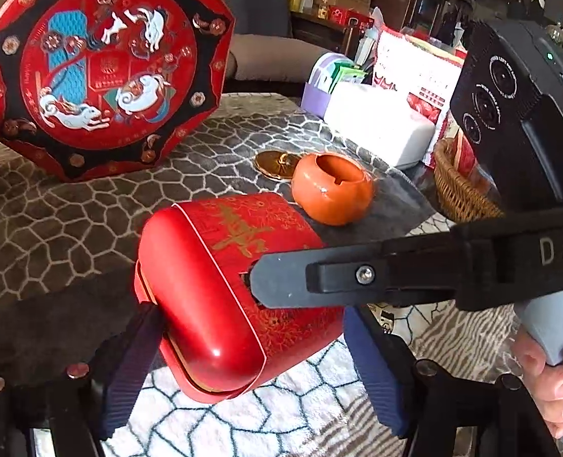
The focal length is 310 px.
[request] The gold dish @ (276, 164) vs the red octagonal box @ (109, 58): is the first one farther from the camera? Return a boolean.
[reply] true
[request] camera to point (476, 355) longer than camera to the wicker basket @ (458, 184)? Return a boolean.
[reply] false
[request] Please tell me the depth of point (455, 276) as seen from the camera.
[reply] Roughly 2.5 inches.
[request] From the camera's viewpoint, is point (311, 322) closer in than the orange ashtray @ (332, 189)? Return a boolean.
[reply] true
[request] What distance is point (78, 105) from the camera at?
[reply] It's roughly 9.3 inches from the lens.
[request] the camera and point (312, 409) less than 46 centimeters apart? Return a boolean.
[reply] true
